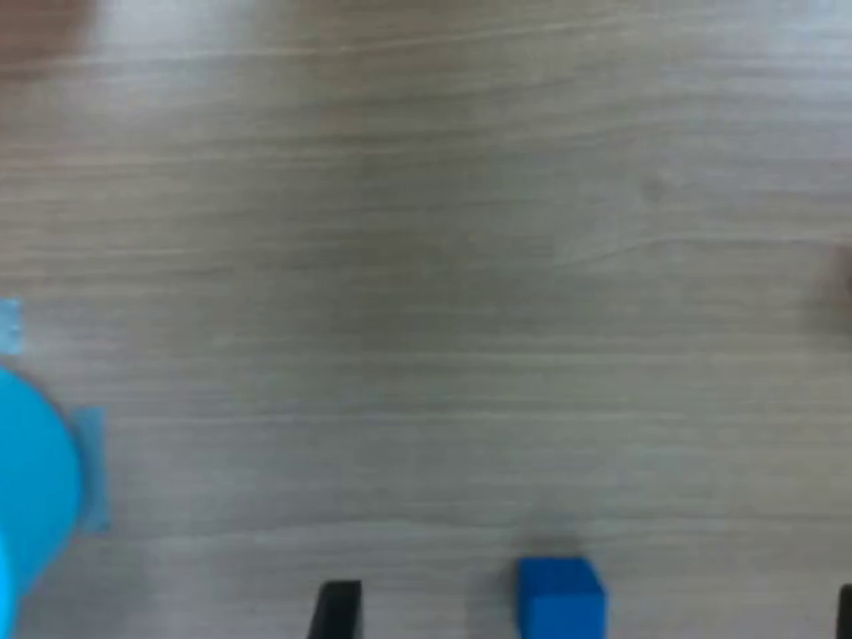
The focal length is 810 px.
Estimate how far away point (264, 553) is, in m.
0.282
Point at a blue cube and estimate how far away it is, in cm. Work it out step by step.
Pixel: (561, 591)
Opposite edges: (518, 598), (605, 598)
Size in the image = 605 - 518 = 87 px
True size ≈ 2.9 cm
Distance = focal length · true size / size in the image = 810 · 2.9 / 87 = 27.0 cm
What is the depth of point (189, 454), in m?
0.274
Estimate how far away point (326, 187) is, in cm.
25.9
